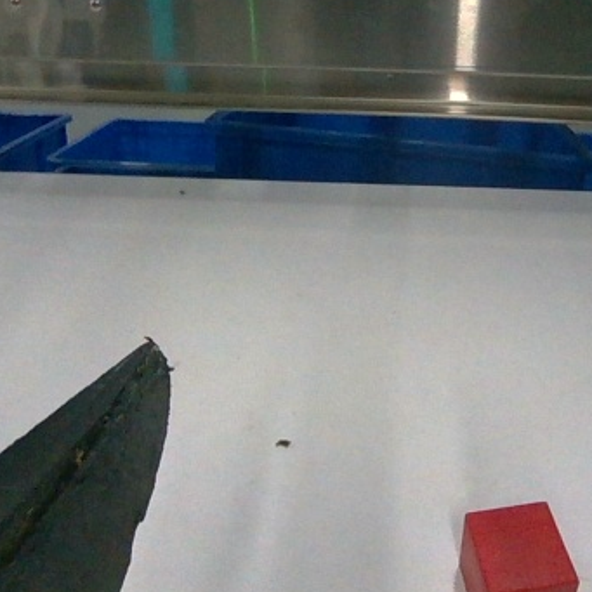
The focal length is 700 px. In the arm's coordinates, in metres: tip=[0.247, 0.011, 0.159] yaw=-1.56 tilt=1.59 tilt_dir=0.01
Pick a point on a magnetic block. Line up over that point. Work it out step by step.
Magnetic block: pixel (519, 558)
Going straight down, the gripper lands: below the picture
Offset right in the picture ≈ 0.039 m
Offset up in the picture ≈ 0.087 m
Picture right, in the arm's axes = (cos(yaw), sin(yaw)) = (cos(-1.56), sin(-1.56)) = (0.011, -1.000)
Picture up, in the arm's axes = (-sin(yaw), cos(yaw)) = (1.000, 0.011)
Move = offset right * picture right + offset up * picture up = 0.039 * (0.011, -1.000) + 0.087 * (1.000, 0.011) = (0.087, -0.038) m
Target = tip + move = (0.247, 0.011) + (0.087, -0.038) = (0.334, -0.027) m
Length of the move = sqrt(0.087^2 + (-0.038)^2) = 0.095 m
Lined up to begin with (within 0.02 m)? 0.095 >= 0.02, so no
